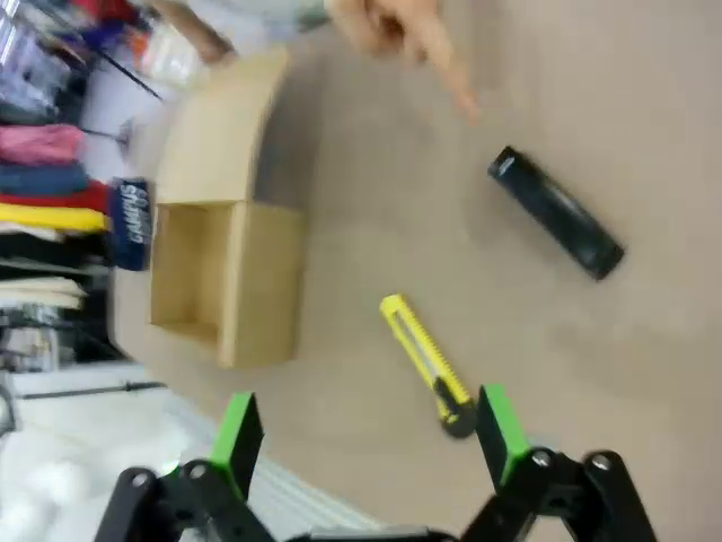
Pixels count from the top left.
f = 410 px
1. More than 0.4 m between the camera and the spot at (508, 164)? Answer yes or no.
no
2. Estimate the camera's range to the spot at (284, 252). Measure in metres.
~0.455 m
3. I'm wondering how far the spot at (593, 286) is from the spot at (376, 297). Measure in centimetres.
~20.6 cm
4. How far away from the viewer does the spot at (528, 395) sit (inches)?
~12.0 in
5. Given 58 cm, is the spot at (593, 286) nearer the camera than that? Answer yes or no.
yes
